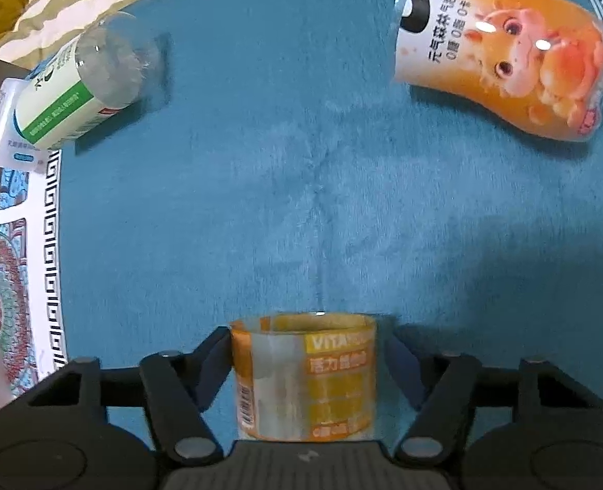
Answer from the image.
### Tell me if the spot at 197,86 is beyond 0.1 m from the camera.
yes

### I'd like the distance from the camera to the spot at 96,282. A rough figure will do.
0.25 m

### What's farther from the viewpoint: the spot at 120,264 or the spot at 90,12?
the spot at 90,12

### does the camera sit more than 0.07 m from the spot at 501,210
yes

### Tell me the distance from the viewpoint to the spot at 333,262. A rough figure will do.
0.19 m

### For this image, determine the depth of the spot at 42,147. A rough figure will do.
0.24 m

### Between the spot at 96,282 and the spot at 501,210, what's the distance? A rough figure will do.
0.26 m

